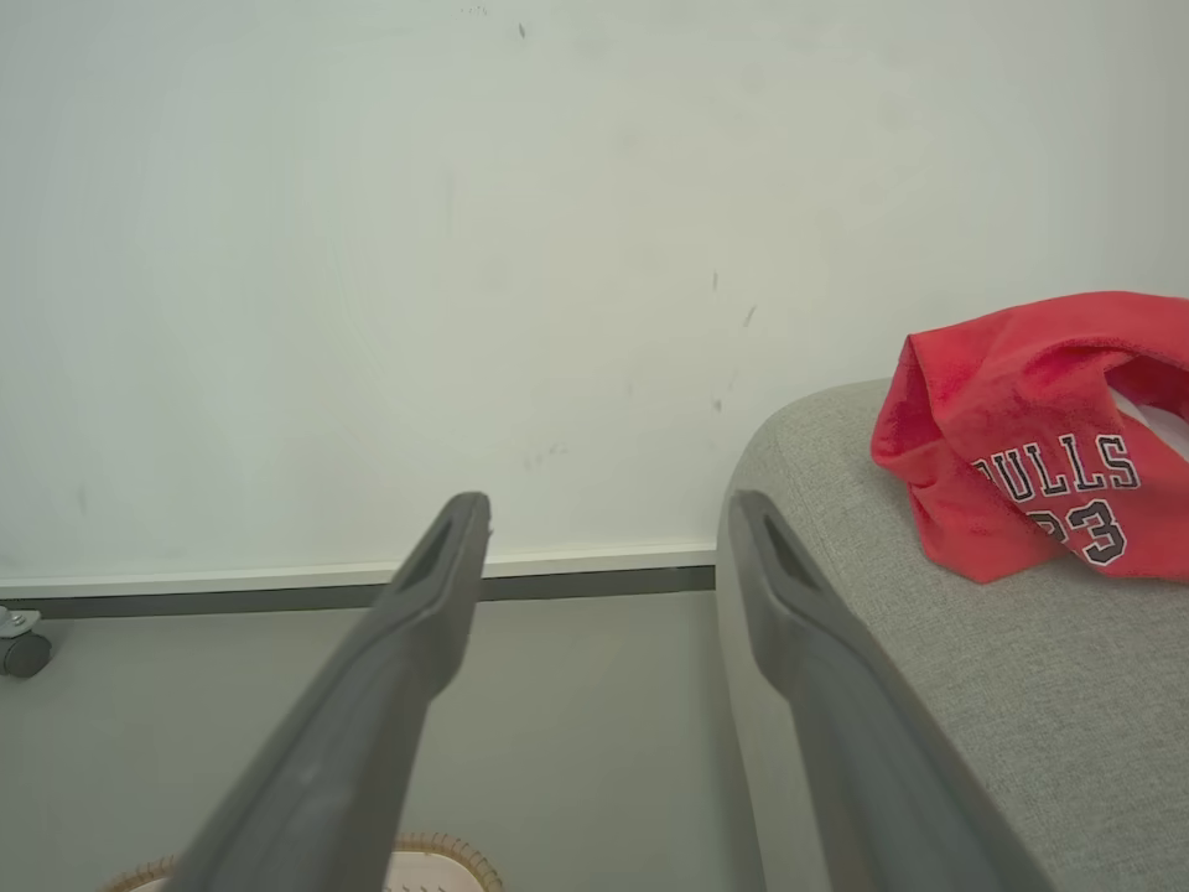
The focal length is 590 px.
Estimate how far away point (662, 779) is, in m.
0.561
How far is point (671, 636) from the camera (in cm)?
70.3
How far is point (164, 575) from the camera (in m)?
0.734
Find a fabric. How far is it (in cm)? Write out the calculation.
Pixel: (1089, 431)
Edge pixels: (1115, 575), (1124, 293)
Apparent size = √((1124 - 1115)² + (575 - 293)²) = 282 px
Real size ≈ 11.6 cm
Distance = focal length · real size / apparent size = 590 · 11.6 / 282 = 24.3 cm
